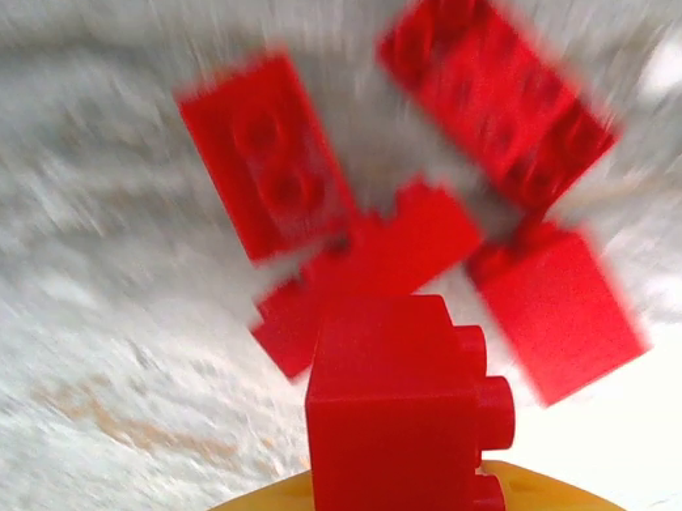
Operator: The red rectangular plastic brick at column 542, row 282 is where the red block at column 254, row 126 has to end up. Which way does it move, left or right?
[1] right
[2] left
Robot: [1]
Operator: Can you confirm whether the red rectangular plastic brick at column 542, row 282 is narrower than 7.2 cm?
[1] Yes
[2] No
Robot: [1]
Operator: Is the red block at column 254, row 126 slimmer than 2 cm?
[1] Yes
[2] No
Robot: [2]
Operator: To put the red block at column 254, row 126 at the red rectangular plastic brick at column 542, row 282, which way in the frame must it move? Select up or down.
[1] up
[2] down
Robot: [2]
